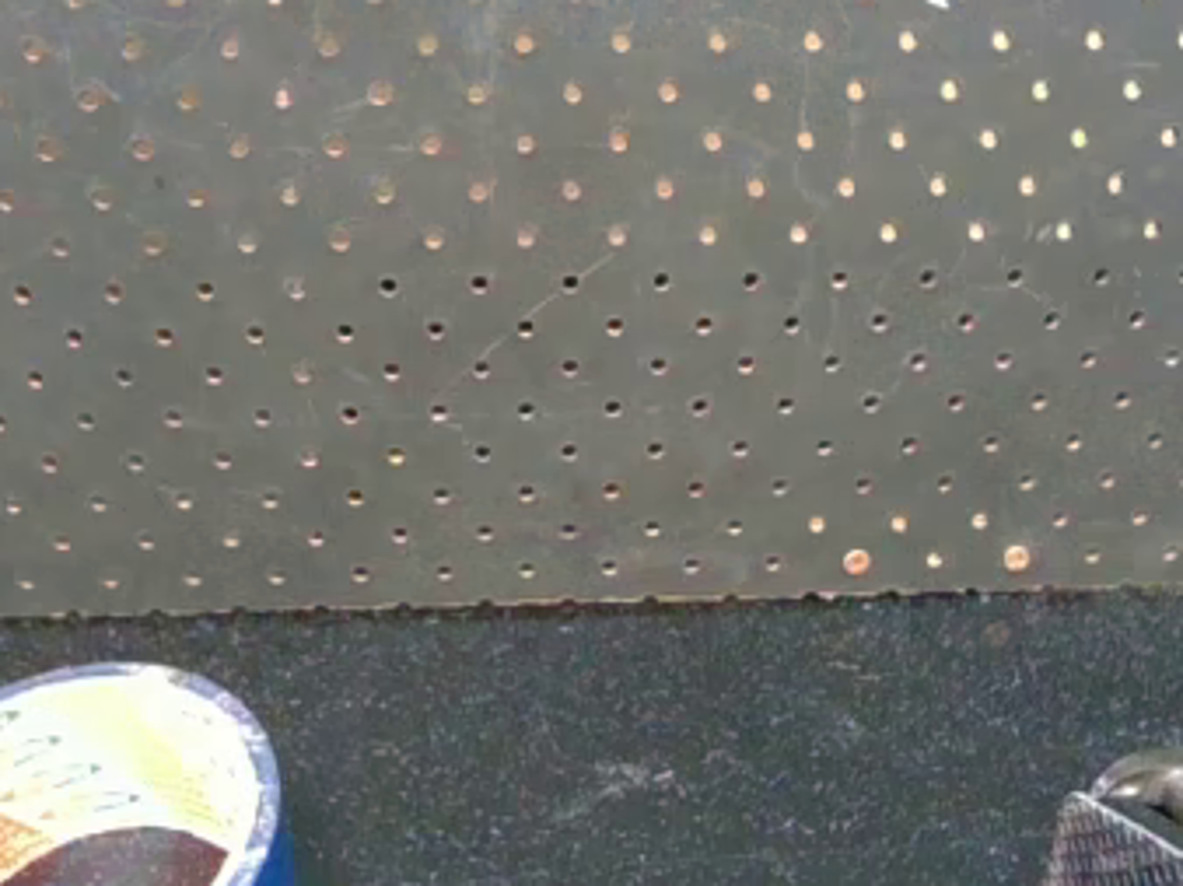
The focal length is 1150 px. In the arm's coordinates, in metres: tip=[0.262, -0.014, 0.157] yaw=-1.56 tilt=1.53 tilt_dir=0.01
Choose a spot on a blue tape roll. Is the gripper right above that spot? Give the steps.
Blue tape roll: at (82, 856)
Spot straight below the gripper: below the picture
Error right in the picture ~ -0.109 m
Error up in the picture ~ 0.123 m
Picture right, in the arm's axes = (cos(yaw), sin(yaw)) = (cos(-1.56), sin(-1.56)) = (0.011, -1.000)
Picture up, in the arm's axes = (-sin(yaw), cos(yaw)) = (1.000, 0.011)
Move = error right * picture right + error up * picture up = -0.109 * (0.011, -1.000) + 0.123 * (1.000, 0.011) = (0.122, 0.110) m
Goal = tip + move = (0.262, -0.014) + (0.122, 0.110) = (0.384, 0.096) m
Distance to move = sqrt(0.122**2 + 0.110**2) = 0.164 m
Lined up (within 0.02 m)? 0.164 >= 0.02, so no
